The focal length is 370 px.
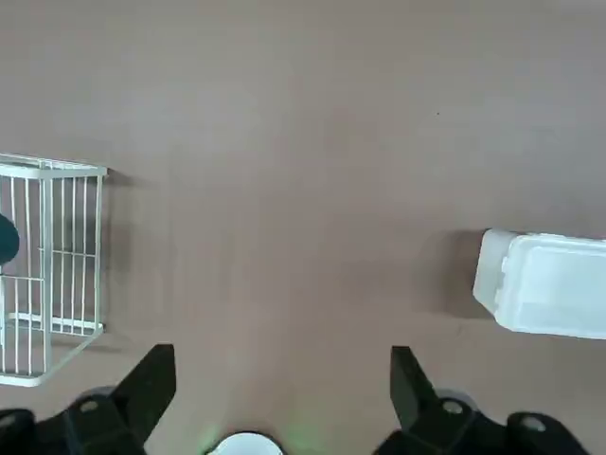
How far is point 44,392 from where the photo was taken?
0.730 metres

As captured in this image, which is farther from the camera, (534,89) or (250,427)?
(250,427)

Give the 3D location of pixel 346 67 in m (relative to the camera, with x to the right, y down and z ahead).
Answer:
(0.069, -0.273, 0.606)

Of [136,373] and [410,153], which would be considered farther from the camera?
[410,153]

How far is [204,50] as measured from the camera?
604 mm

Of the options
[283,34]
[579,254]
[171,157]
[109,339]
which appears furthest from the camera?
[109,339]

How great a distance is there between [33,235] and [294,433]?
0.627 metres

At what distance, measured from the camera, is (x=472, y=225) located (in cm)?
65.3

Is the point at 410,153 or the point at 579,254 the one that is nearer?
the point at 579,254

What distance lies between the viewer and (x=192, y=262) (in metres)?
0.673

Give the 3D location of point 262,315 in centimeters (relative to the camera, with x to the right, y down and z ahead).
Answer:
(-7.9, 15.5, 69.1)

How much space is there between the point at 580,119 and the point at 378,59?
360 millimetres

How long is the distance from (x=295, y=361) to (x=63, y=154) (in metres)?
0.564

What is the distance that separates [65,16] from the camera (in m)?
0.598

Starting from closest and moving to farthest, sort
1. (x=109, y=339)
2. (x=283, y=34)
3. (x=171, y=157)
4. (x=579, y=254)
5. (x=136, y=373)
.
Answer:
(x=136, y=373) < (x=579, y=254) < (x=283, y=34) < (x=171, y=157) < (x=109, y=339)

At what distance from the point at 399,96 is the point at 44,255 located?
59.9 cm

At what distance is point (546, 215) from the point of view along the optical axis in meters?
0.648

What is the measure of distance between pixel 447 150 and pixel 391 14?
0.239 m

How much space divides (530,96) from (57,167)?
0.819 meters

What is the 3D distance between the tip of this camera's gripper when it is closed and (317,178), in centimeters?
50.8

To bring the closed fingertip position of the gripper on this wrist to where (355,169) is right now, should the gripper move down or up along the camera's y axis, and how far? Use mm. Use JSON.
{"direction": "up", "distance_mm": 161}

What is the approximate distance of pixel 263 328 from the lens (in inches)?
27.41

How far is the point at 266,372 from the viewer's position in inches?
28.08

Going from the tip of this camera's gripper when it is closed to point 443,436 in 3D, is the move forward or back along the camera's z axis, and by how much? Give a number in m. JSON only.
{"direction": "back", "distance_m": 0.073}

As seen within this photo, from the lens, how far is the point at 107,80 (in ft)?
2.019

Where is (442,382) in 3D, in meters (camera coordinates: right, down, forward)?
(0.269, 0.292, 0.711)

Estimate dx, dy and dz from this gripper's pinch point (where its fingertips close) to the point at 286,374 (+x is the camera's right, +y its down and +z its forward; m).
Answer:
(-0.027, 0.226, 0.557)
